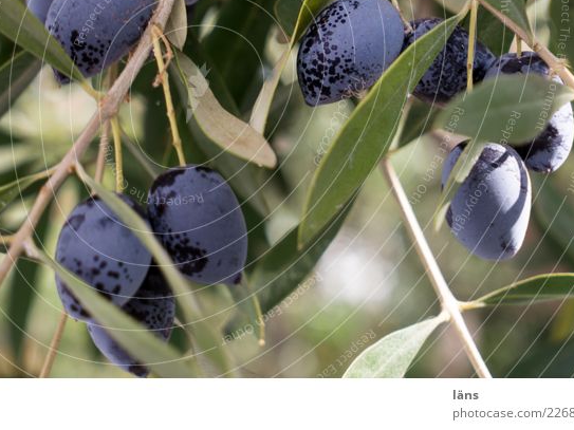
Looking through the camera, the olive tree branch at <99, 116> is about 23 cm away.
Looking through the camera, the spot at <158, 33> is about 23 cm away.
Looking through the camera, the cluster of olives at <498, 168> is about 23 cm away.
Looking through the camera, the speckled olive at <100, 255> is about 22 cm away.
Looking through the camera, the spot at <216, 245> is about 23 cm away.
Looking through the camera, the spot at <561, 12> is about 25 cm away.
